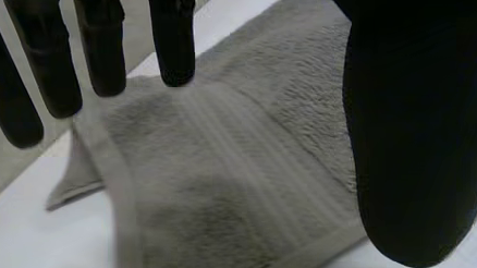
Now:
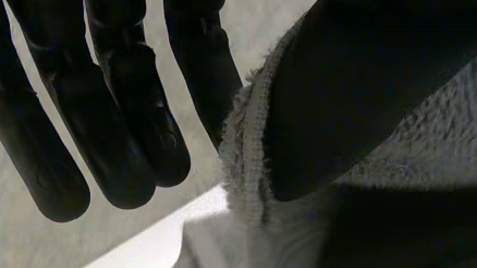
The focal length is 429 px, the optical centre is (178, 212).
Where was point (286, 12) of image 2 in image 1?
out of view
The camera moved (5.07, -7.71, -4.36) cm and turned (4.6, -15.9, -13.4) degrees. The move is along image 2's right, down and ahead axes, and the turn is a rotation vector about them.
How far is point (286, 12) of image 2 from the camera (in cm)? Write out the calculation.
In image 1: out of view, so can't triangulate
Estimated depth ≈ 66.8 cm
